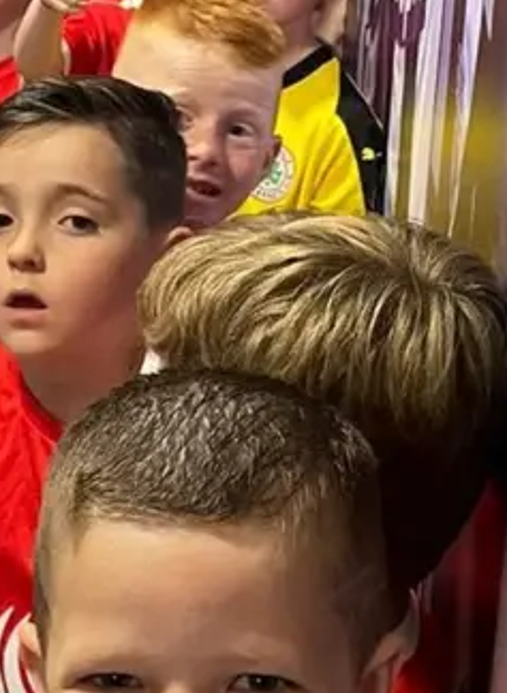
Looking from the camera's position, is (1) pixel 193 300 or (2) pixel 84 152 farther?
(2) pixel 84 152

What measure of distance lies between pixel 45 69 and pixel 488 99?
4.70ft

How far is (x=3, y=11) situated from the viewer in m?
3.47

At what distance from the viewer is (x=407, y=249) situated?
3.84 feet

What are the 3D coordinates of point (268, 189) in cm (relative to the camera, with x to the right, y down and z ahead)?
(2, -19, 224)

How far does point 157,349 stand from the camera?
1.16 metres

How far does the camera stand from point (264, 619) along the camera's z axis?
2.61ft

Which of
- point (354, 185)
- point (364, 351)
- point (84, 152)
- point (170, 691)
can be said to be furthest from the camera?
point (354, 185)

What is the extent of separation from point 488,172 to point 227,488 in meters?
0.54

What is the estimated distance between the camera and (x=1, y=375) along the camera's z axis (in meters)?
1.67

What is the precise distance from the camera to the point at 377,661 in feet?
2.85

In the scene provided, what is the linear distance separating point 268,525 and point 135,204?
75 centimetres

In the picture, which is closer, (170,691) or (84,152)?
(170,691)

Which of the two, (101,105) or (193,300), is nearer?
(193,300)

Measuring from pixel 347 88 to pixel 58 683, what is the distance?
5.73ft

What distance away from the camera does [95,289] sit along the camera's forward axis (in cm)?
149

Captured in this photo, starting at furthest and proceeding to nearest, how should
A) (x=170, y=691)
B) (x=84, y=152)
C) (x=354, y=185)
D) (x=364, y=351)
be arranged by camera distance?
1. (x=354, y=185)
2. (x=84, y=152)
3. (x=364, y=351)
4. (x=170, y=691)

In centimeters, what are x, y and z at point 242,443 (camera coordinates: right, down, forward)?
(0, 4, 85)

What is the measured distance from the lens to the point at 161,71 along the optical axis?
1924mm

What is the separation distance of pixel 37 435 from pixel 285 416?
0.75 m

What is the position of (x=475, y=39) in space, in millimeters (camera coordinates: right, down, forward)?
(168, -232, 1437)

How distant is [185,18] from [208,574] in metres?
1.26

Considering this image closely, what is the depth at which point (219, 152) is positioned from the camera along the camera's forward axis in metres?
1.90
